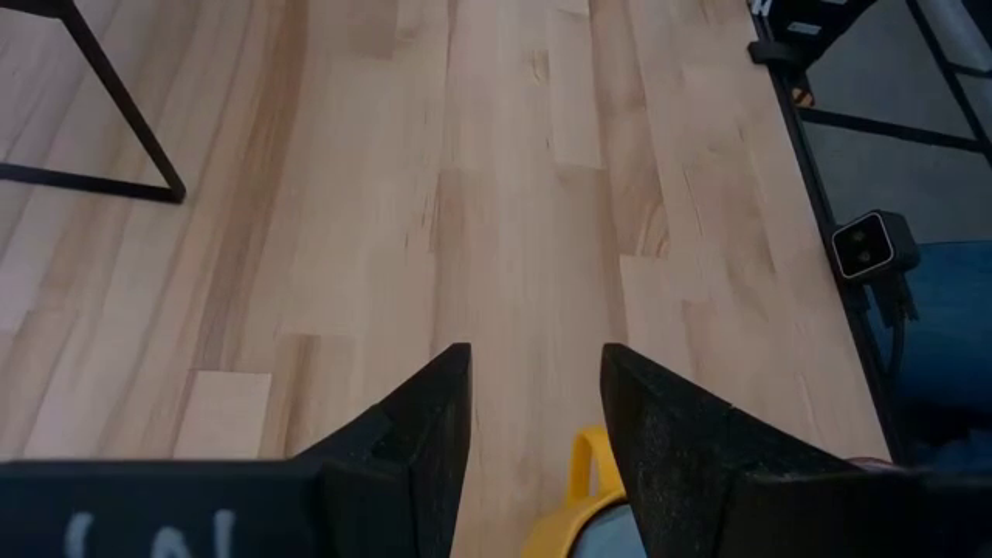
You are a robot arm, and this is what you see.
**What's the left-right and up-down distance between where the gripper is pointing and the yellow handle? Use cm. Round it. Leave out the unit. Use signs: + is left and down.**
(-3, 10)

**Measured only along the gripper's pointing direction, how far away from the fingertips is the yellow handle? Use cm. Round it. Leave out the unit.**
10

